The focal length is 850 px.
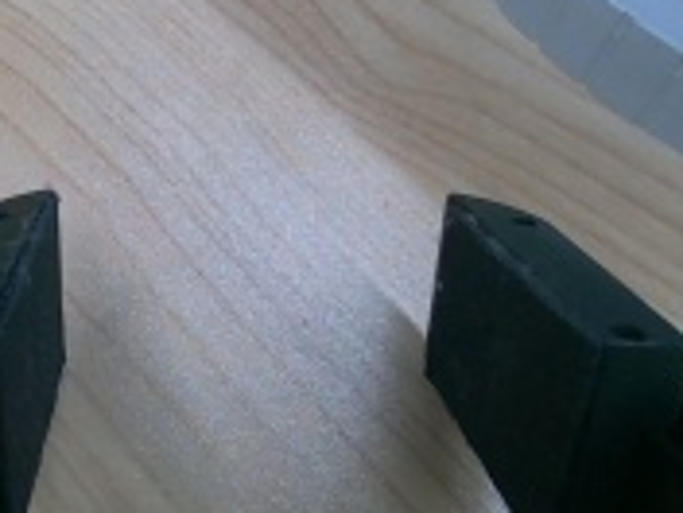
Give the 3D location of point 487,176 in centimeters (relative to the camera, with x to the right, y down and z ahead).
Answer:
(2.0, -1.2, 12.8)

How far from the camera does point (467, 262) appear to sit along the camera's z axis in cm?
9.2

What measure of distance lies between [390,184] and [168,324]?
38mm

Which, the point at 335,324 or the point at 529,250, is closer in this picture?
the point at 529,250

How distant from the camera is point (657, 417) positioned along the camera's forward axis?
0.246ft

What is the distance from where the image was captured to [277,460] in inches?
4.03

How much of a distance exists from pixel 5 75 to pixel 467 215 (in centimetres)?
7.4

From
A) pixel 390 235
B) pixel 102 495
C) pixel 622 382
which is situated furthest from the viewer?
pixel 390 235

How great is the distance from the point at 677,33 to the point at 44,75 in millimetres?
92

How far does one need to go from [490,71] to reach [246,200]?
46mm

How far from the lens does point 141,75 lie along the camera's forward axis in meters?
0.126

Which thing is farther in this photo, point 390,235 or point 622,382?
point 390,235

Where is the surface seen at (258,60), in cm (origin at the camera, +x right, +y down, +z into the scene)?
(-1.3, -3.1, 13.2)

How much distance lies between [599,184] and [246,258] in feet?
0.174

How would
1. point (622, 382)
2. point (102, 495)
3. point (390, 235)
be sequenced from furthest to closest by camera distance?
point (390, 235) > point (102, 495) > point (622, 382)

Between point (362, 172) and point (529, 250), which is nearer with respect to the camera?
point (529, 250)

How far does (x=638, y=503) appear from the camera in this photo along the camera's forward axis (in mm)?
78

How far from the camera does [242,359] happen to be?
10.8cm

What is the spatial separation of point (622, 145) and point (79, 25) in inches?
3.36

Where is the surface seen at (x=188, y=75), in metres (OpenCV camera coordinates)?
(-0.024, -0.028, 0.128)

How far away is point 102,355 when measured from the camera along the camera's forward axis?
104mm

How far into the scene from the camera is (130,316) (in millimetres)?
108

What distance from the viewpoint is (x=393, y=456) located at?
106 millimetres
